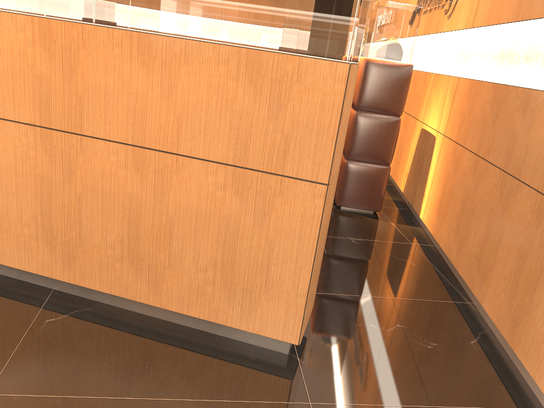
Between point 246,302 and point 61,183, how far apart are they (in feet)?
3.66

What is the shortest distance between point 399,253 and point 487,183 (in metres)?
1.00

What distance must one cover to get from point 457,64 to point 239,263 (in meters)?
3.07

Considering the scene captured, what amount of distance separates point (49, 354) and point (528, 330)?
2.36 metres

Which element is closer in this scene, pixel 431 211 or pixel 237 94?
pixel 237 94

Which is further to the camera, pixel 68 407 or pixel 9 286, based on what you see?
pixel 9 286

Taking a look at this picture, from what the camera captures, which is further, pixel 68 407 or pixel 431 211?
pixel 431 211

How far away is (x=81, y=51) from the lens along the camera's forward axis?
2.17m

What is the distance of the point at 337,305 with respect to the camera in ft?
9.71

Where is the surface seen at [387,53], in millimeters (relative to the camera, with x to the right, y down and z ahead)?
(1065, -1389, 4361)

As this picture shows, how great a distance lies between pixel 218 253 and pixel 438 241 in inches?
93.5

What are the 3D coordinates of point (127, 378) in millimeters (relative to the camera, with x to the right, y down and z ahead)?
(-638, 772, 2083)

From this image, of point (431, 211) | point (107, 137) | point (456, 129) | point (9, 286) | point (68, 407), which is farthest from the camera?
point (431, 211)

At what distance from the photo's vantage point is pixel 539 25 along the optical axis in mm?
2824

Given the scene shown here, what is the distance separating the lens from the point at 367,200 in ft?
15.6

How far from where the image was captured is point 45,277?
8.76 feet

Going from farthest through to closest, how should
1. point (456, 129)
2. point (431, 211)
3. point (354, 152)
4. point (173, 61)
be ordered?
1. point (354, 152)
2. point (431, 211)
3. point (456, 129)
4. point (173, 61)

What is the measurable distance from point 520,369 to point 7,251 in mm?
2886

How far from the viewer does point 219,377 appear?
2170 mm

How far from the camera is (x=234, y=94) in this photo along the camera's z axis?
205 centimetres

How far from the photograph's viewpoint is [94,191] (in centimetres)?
236

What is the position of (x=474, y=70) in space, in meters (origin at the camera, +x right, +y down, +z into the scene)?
(1.62, -1.06, 3.76)

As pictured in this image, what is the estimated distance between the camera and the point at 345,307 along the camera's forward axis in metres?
2.94
